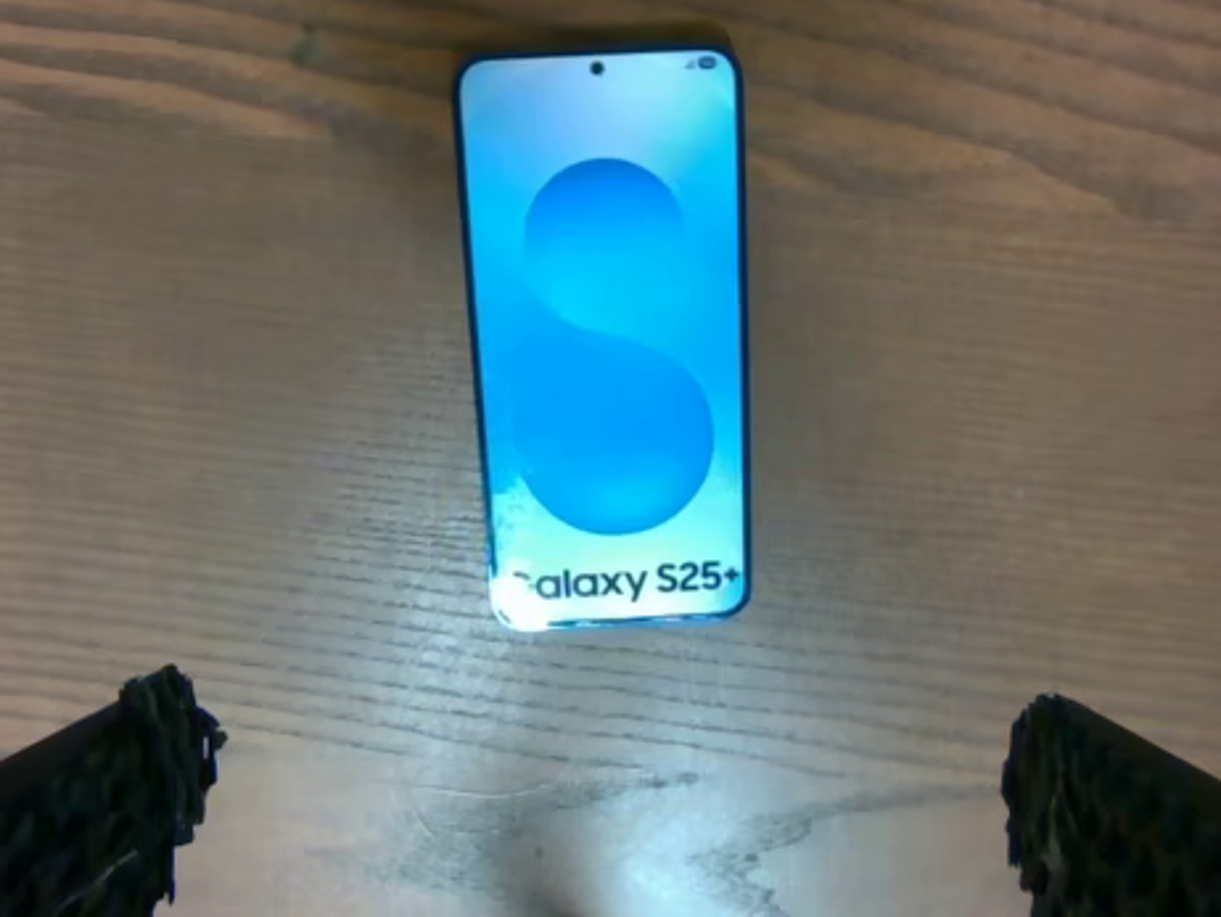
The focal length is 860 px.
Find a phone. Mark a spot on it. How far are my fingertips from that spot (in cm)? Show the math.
Where the fingertips would meet: pixel (598, 745), depth ≈ 9.5 cm
Phone: pixel (603, 186), depth ≈ 22.4 cm
Forward = object depth - fingertip depth = 22.4 - 9.5 = 12.9 cm
Right of the fingertips ≈ 0.0 cm
Down from the fingertips ≈ -10.0 cm
Total distance = √(forward² + right² + down²) = √(12.9² + 0.0² + (-10.0)²) = 16.3 cm
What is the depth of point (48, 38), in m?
0.220
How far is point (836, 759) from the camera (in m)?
0.272
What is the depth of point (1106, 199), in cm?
24.1
